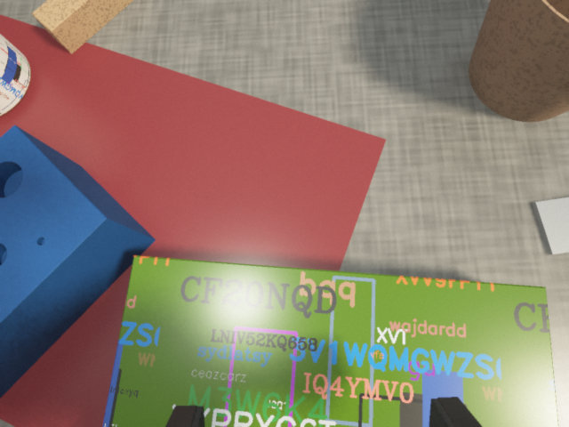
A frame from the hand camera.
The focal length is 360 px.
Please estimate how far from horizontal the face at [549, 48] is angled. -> About 82°
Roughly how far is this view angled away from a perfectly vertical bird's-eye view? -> About 15°
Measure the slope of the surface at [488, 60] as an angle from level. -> About 79°
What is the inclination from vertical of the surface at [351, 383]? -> About 90°
